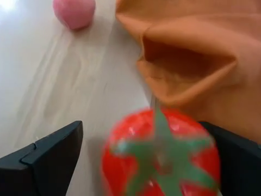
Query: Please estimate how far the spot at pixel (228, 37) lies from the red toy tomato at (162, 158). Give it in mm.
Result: 86
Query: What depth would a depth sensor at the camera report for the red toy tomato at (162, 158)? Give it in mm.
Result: 74
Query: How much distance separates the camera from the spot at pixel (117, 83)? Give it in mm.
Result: 131
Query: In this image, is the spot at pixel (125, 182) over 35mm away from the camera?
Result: Yes.
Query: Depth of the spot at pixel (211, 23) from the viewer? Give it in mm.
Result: 122
